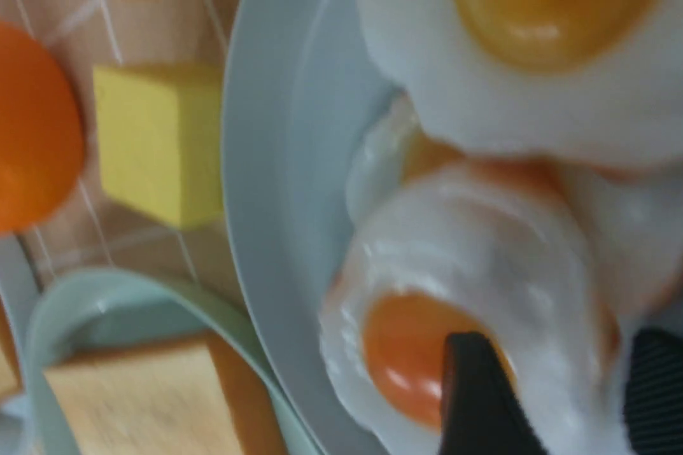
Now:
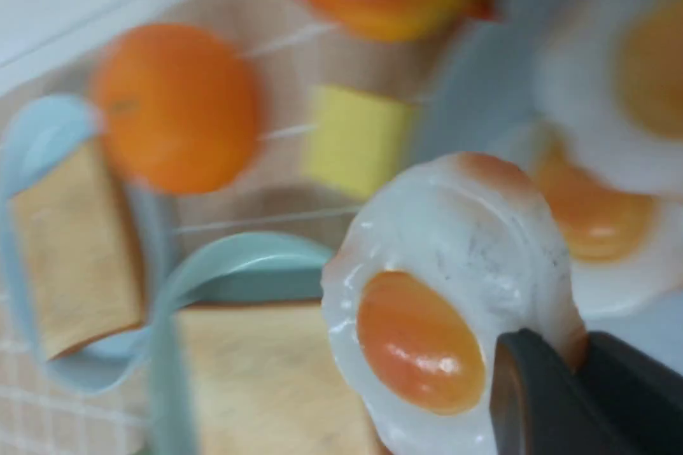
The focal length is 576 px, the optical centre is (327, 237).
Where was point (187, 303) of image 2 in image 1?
[54, 359]
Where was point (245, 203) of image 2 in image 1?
[92, 229]
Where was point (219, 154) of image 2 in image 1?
[12, 184]
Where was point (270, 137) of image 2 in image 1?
[95, 144]
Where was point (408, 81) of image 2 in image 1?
[218, 45]
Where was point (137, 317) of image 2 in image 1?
[15, 380]
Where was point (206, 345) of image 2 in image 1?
[82, 407]
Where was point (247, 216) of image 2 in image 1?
[98, 244]
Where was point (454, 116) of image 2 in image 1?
[256, 87]
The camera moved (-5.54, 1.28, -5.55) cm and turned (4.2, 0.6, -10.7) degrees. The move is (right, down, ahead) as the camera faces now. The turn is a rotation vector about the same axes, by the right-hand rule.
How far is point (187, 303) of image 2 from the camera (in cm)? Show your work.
In image 1: (54, 359)
Lens distortion: small
With the camera's turn undone = (54, 359) rotated by (-4.2, -0.6, 10.7) degrees = (20, 349)
Parallax in x = 20 - 187 = -167 px
Pixels from centre = 20 - 327 = -307 px
Depth = (focal length * move right - pixels from centre * move ahead) / parallax = (576 * (-5.54) - (-307) * (-5.55)) / (-167) = (-3191.04 - 1703.85) / (-167) = -4894.89 / (-167) = 29.3 cm
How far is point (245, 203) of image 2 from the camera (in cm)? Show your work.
In image 1: (92, 229)
Lens distortion: small
With the camera's turn undone = (92, 229) rotated by (-4.2, -0.6, 10.7) degrees = (87, 227)
Parallax in x = 87 - 245 = -158 px
Pixels from centre = 87 - 327 = -240 px
Depth = (focal length * move right - pixels from centre * move ahead) / parallax = (576 * (-5.54) - (-240) * (-5.55)) / (-158) = (-3191.04 - 1332) / (-158) = -4523.04 / (-158) = 28.6 cm
